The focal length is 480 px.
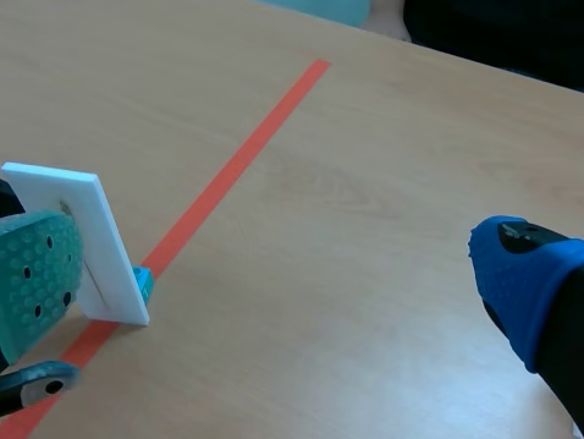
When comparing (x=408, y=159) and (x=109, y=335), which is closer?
(x=109, y=335)

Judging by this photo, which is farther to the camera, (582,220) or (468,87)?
(468,87)

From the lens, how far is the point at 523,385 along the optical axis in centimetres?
32.9

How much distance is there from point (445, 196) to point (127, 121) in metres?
0.328

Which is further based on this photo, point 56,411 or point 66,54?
point 66,54

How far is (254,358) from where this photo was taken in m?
0.342

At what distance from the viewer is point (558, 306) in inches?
3.30

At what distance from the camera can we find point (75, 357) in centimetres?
34.1

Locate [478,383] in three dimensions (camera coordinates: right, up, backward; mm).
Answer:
(133, -117, -331)

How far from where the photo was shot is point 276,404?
12.68 inches

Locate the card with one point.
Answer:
(88, 241)

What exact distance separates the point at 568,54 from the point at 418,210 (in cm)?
53.4

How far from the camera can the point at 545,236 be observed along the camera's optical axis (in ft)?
0.296

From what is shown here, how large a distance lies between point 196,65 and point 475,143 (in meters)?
0.330

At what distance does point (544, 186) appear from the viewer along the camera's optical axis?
17.90 inches

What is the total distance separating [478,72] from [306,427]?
465 millimetres

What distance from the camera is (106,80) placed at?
54.6 centimetres

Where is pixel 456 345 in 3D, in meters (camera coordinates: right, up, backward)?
(0.123, -0.094, -0.349)
